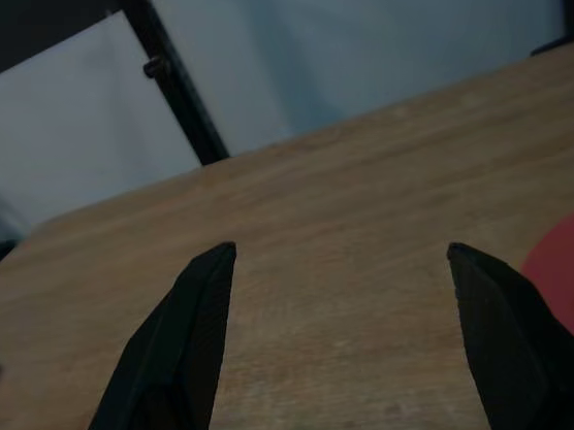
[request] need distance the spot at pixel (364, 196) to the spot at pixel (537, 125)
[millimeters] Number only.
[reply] 166
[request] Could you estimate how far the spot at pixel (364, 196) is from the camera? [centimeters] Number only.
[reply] 39.1
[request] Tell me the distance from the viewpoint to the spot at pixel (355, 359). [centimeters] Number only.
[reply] 24.5
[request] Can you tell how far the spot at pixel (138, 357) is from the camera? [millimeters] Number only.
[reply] 70
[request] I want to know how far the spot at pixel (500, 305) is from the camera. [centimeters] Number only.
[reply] 8.1
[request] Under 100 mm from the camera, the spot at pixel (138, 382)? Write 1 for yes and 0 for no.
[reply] 1
